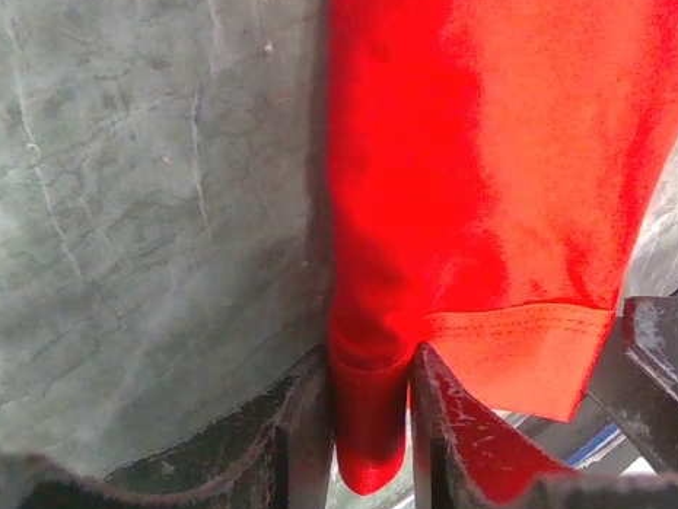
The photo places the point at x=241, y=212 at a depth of 12.0 cm.
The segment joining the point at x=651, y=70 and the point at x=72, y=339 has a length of 13.6 cm.
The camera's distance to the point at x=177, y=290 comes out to 12.0 cm.
